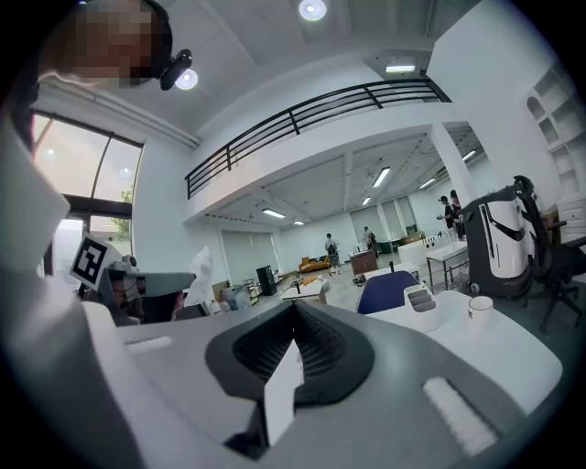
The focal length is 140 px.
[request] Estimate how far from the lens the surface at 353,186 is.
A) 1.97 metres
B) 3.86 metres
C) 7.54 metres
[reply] B)
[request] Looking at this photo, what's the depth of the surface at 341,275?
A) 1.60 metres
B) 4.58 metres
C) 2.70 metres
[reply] B)
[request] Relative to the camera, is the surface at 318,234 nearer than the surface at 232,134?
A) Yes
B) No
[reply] B)
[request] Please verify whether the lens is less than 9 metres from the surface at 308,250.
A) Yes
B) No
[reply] A)
